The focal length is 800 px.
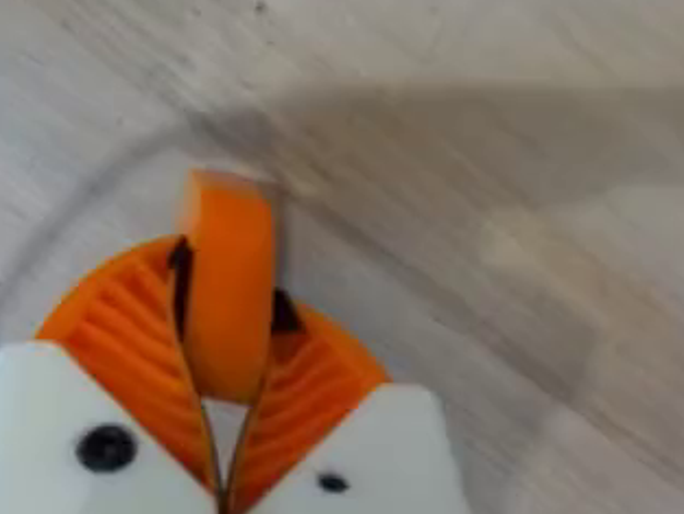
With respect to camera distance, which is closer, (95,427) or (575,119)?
(95,427)

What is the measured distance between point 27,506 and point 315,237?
158mm

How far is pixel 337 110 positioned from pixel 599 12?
0.279 feet

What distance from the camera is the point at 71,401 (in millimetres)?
144

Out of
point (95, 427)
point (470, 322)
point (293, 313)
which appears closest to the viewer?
point (95, 427)

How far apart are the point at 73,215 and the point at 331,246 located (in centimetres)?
8.7

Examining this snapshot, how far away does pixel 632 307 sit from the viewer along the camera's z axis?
28.1 cm

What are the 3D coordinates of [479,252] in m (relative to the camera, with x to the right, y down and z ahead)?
(0.044, -0.002, 0.273)

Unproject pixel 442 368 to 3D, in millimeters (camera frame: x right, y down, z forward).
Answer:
(33, 38, 280)

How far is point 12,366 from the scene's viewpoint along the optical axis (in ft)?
0.489

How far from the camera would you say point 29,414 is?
0.140m

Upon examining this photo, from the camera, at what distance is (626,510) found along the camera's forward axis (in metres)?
0.294

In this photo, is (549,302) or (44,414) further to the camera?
(549,302)

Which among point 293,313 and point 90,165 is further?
point 90,165

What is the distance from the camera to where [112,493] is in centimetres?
12.7

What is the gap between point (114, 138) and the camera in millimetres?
256

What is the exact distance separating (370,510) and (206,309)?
0.063 meters

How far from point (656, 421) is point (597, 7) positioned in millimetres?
137

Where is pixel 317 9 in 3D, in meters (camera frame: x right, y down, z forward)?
(-0.008, -0.078, 0.254)

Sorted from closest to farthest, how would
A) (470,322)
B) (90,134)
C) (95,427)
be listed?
(95,427) → (90,134) → (470,322)

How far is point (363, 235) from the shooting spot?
0.883 feet

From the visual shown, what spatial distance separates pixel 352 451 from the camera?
151 millimetres
